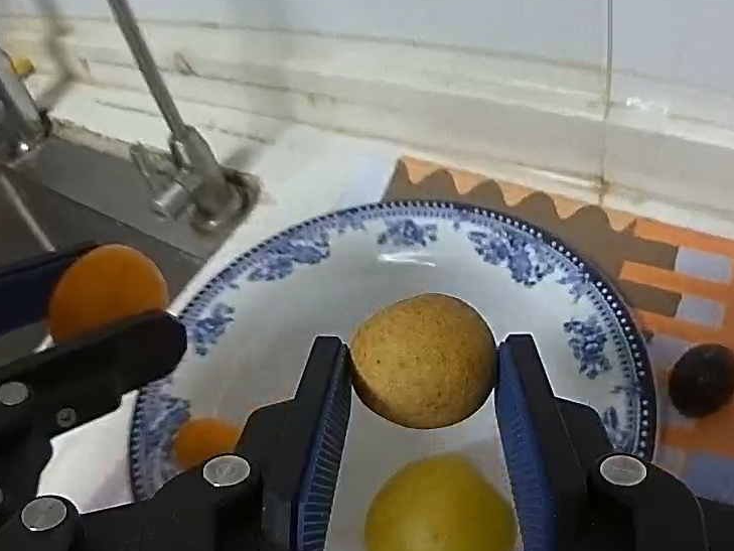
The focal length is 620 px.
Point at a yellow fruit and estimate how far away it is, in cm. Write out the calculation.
Position in the image: (426, 355)
Opposite edges: (354, 367), (495, 355)
Size in the image = √((495 - 354)² + (367 - 355)²) = 142 px
Physical size ≈ 2.7 cm
Distance = focal length · physical size / size in the image = 620 · 2.7 / 142 = 11.8 cm
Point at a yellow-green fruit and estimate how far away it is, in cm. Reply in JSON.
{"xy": [438, 532], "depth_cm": 16.4}
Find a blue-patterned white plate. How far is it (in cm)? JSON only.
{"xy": [337, 268], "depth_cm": 29.6}
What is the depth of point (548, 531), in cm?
7.1
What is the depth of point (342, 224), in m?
0.311
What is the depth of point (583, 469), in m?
0.080
